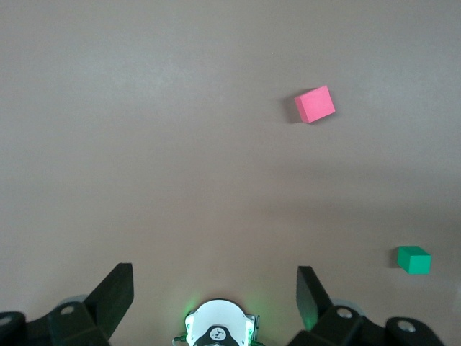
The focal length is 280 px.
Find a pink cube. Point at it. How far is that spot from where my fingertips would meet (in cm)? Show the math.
Where the fingertips would meet: pixel (215, 281), depth ≈ 16.4 cm
Pink cube: pixel (314, 104), depth ≈ 58.2 cm
Ahead = object depth − fingertip depth = 58.2 − 16.4 = 41.8 cm
Right of the fingertips ≈ 18.1 cm
Down from the fingertips ≈ -21.3 cm
Straight-line distance = √(ahead² + right² + down²) = √(41.8² + 18.1² + (-21.3)²) = 50.3 cm
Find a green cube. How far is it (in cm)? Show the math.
Location: (413, 259)
Opposite edges: (414, 246), (414, 274)
Span in the image = 274 − 246 = 28 px
Real span ≈ 7.0 cm
Depth = focal length × real span / span in the image = 280 × 7.0 / 28 = 70.0 cm
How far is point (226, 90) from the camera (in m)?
0.64
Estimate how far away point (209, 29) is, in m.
0.61
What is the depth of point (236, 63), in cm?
62.5
